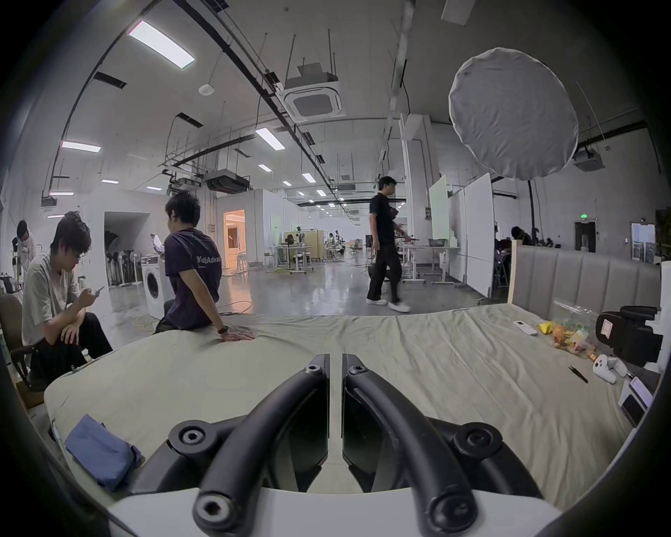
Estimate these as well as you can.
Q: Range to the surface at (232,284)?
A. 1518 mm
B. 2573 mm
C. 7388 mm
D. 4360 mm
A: D
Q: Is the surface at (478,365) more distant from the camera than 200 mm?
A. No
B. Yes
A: B
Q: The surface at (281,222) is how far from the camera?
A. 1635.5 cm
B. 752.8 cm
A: B
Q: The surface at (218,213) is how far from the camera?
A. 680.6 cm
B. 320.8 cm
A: A
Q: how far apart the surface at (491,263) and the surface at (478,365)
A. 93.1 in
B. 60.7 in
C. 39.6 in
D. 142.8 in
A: A
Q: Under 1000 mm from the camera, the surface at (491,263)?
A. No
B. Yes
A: A
